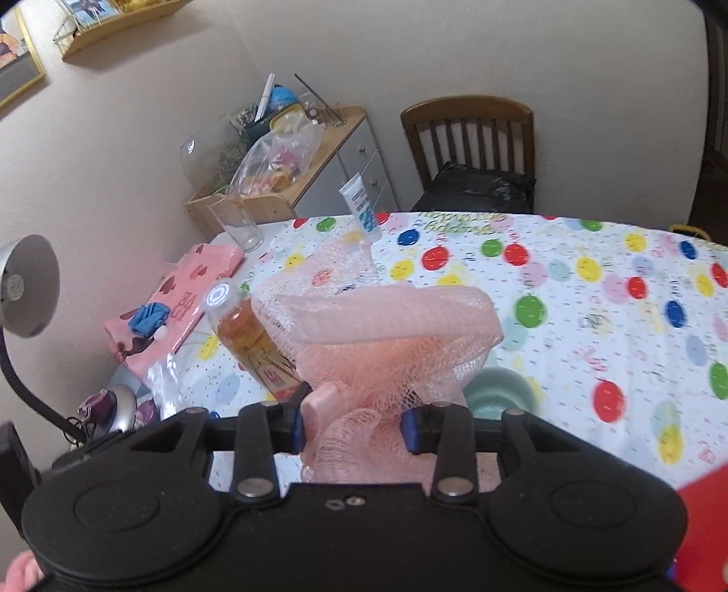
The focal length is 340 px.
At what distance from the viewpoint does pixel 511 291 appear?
414mm

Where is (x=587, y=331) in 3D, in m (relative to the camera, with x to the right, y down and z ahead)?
(0.274, 0.025, 0.338)

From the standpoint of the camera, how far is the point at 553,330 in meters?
0.357

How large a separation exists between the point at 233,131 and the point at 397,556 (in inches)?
42.65

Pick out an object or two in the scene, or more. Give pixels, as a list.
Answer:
- pink mesh sponge (391,337)

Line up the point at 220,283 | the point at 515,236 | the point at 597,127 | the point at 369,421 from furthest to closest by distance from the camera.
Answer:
the point at 597,127
the point at 515,236
the point at 220,283
the point at 369,421

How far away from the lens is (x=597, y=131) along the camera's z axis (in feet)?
2.534

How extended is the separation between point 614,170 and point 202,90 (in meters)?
1.365

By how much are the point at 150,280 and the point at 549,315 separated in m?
0.848

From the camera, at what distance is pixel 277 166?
74.8 centimetres

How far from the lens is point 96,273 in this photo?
1.972 ft

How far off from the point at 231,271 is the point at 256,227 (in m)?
0.115

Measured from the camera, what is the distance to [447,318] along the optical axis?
0.399 feet

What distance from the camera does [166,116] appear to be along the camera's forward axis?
708 millimetres

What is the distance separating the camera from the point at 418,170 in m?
1.117

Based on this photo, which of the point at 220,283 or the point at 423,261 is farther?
the point at 423,261

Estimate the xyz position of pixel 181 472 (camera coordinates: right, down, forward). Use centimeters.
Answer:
(-3.8, 3.5, 6.0)

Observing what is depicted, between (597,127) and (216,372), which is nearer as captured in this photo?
(216,372)
